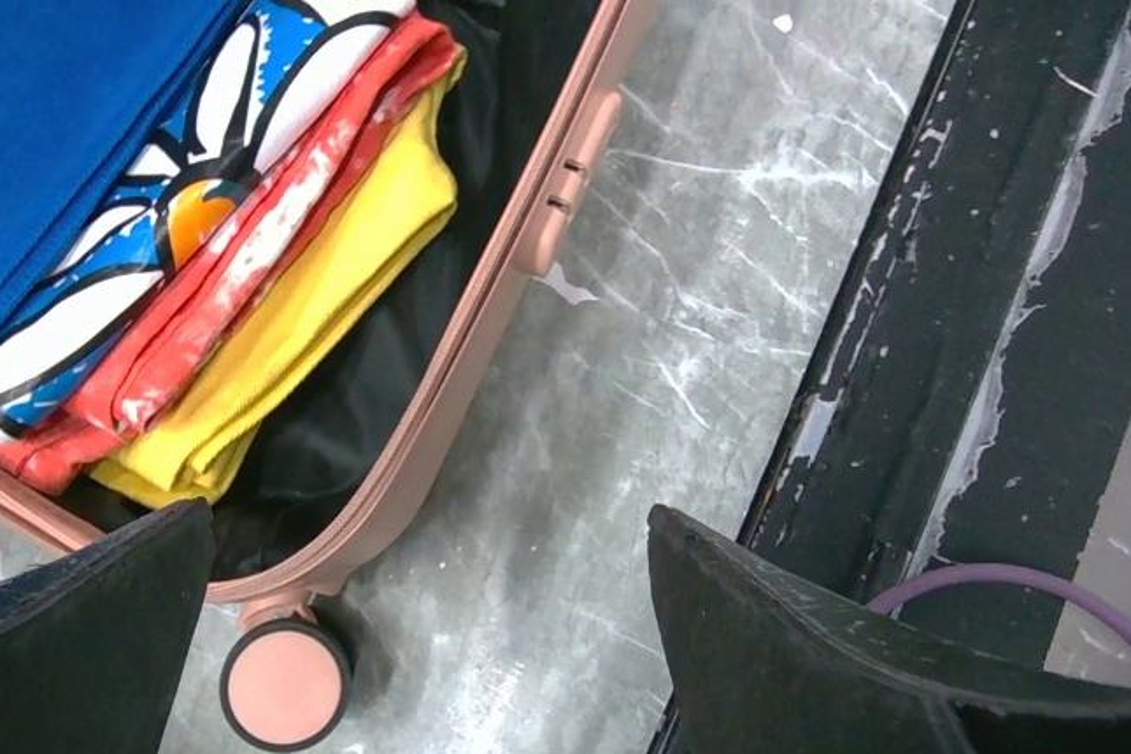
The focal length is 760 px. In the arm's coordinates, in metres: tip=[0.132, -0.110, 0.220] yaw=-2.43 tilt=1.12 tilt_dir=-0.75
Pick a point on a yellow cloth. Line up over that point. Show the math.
Yellow cloth: at (177, 463)
Where the gripper would land: (544, 564)
Gap right in the image ≈ -0.147 m
Gap up in the image ≈ 0.037 m
Image right, in the arm's axes = (cos(yaw), sin(yaw)) = (cos(-2.43), sin(-2.43)) = (-0.757, -0.653)
Image up, in the arm's axes = (-sin(yaw), cos(yaw)) = (0.653, -0.757)
Move = gap right × image right + gap up × image up = -0.147 × (-0.757, -0.653) + 0.037 × (0.653, -0.757) = (0.135, 0.068) m
Target = tip + move = (0.132, -0.110) + (0.135, 0.068) = (0.267, -0.042) m
Distance to move = √(0.135² + 0.068²) = 0.151 m
Lined up before the move (within 0.02 m)? 0.151 ≥ 0.02, so no
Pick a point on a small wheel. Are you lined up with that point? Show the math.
Small wheel: at (286, 670)
Where the gripper would land: (544, 564)
Gap right in the image ≈ -0.103 m
Gap up in the image ≈ -0.047 m
Image right, in the arm's axes = (cos(yaw), sin(yaw)) = (cos(-2.43), sin(-2.43)) = (-0.757, -0.653)
Image up, in the arm's axes = (-sin(yaw), cos(yaw)) = (0.653, -0.757)
Move = gap right × image right + gap up × image up = -0.103 × (-0.757, -0.653) + (-0.047) × (0.653, -0.757) = (0.047, 0.103) m
Target = tip + move = (0.132, -0.110) + (0.047, 0.103) = (0.179, -0.007) m
Distance to move = √(0.047² + 0.103²) = 0.113 m
Lined up (within 0.02 m)? 0.113 ≥ 0.02, so no
